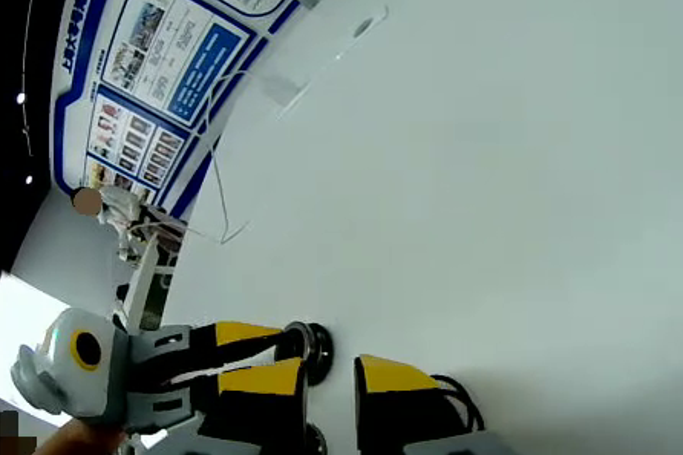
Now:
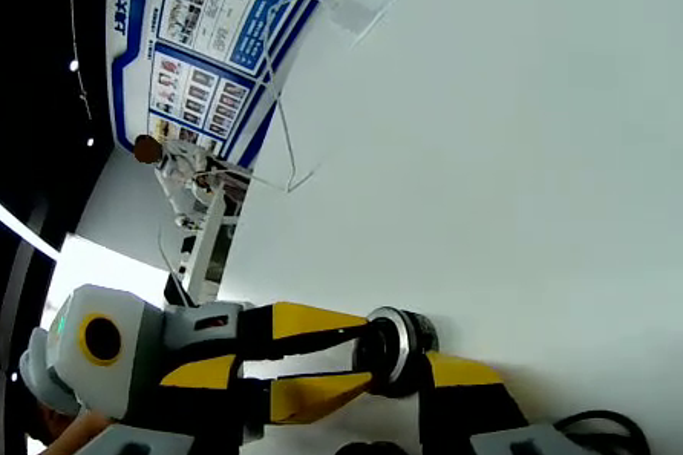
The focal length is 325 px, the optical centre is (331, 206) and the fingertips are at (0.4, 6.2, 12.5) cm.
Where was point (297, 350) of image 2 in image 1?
[234, 358]
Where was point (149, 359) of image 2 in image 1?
[120, 368]
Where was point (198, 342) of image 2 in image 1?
[159, 355]
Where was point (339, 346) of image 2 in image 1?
[263, 353]
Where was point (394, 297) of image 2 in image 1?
[304, 317]
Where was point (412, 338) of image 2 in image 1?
[312, 342]
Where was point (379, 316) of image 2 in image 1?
[291, 328]
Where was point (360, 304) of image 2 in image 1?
[281, 324]
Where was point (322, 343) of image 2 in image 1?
[252, 351]
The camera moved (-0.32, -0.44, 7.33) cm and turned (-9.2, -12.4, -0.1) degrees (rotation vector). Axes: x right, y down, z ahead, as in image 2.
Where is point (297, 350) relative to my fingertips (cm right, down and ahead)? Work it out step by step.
Same point in image 1: (234, 358)
Lens distortion: too large to triangulate
Estimated depth ≈ 15.1 cm
Right of the camera ≈ -1.7 cm
Down from the camera ≈ 7.2 cm
From the fingertips = (right, down, depth) - fingertips = (-1.7, 7.2, 15.1) - (0.4, 6.2, 12.5) = (-2.1, 1.0, 2.6) cm
Would closing now pinch that exact spot? no
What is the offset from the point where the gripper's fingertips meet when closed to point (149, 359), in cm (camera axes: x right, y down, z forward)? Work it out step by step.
Same point in image 1: (120, 368)
Lens distortion: too large to triangulate
Estimated depth ≈ 15.0 cm
Right of the camera ≈ -10.4 cm
Down from the camera ≈ 8.7 cm
From the fingertips = (right, down, depth) - fingertips = (-10.4, 8.7, 15.0) - (0.4, 6.2, 12.5) = (-10.8, 2.5, 2.5) cm
Would closing now pinch that exact spot? no
